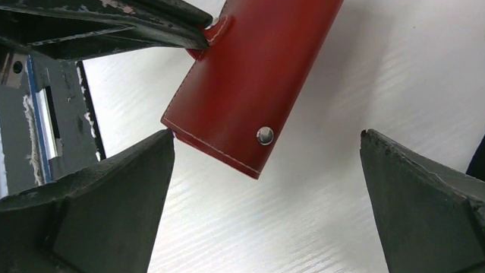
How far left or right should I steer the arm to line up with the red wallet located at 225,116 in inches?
left by 0.6 inches
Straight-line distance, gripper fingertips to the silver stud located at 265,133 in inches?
approx. 1.0 inches
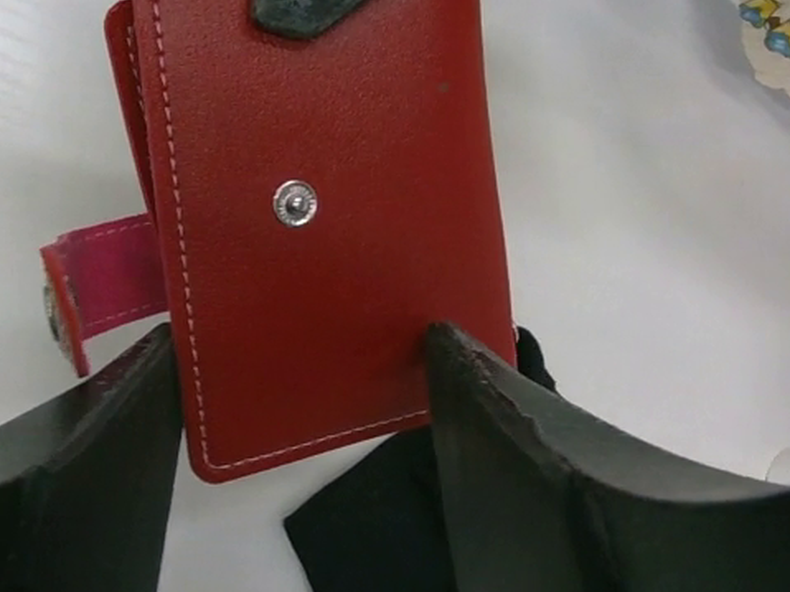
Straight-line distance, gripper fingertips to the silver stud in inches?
approx. 1.2 inches
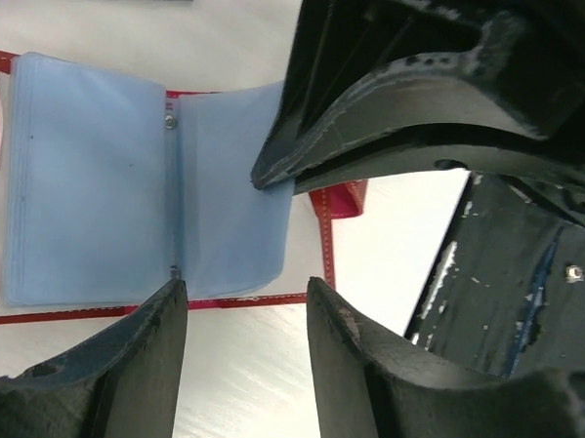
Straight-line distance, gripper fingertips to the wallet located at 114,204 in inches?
approx. 2.7 inches
